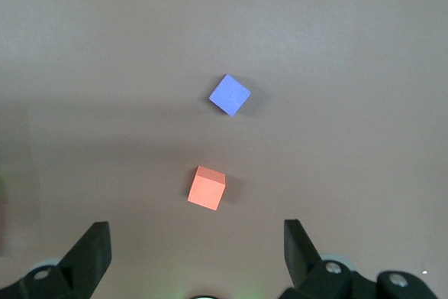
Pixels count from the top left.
Query: Which direction along each gripper axis, and how far, to get the fingertips on the purple block at (x=230, y=94)? A rough figure will do.
Result: right by 4 centimeters, then up by 5 centimeters, then forward by 41 centimeters
Query: Does the orange block at (x=210, y=182) lie closer than 93 centimeters to the tips of the claw? Answer yes or no.
Result: yes
